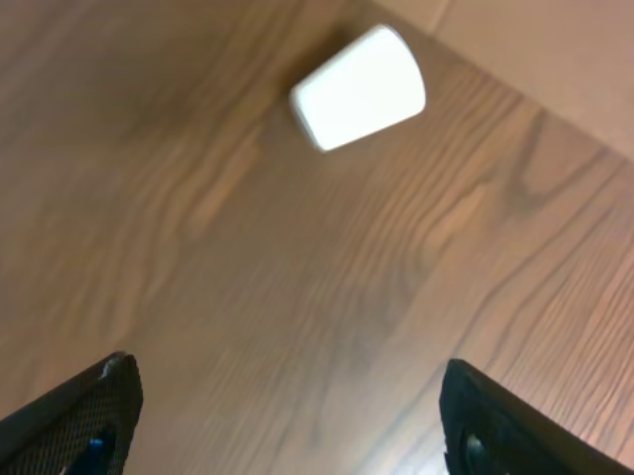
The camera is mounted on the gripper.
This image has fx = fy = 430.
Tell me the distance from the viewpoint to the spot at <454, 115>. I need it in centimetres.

About 38.7 cm.

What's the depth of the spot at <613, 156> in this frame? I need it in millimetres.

About 387 mm.

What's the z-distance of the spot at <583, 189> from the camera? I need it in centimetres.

The depth is 38.2 cm.

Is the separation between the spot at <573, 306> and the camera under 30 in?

yes

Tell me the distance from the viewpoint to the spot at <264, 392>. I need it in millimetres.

346 mm, roughly.

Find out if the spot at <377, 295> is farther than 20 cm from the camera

yes

